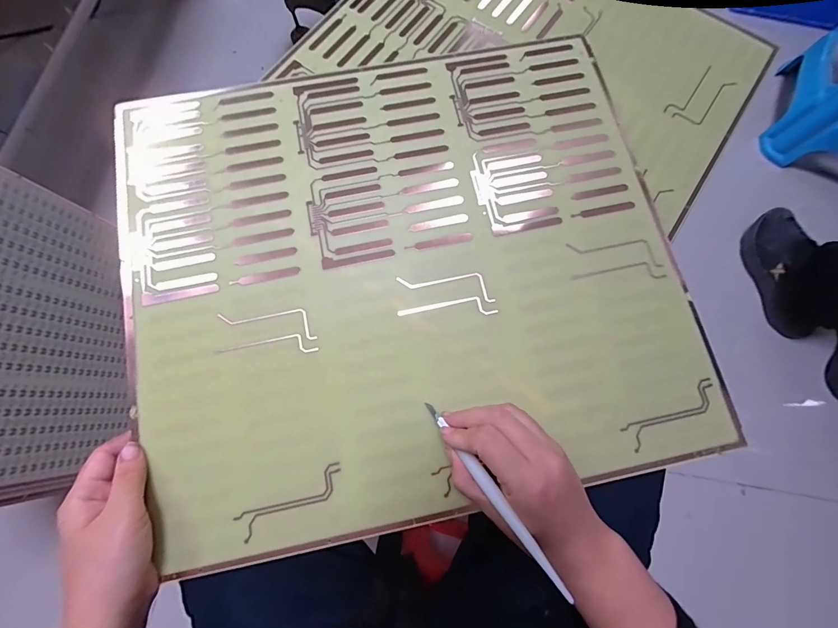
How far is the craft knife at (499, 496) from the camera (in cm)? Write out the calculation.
Edge pixels: (426, 403), (574, 602)
Real span across the view ≈ 17.4 cm
Apparent span = √((574 − 426)² + (602 − 403)²) = 248 px
Focal length ≈ 360 px
Depth = focal length × real span / apparent span = 360 × 17.4 / 248 = 25.3 cm
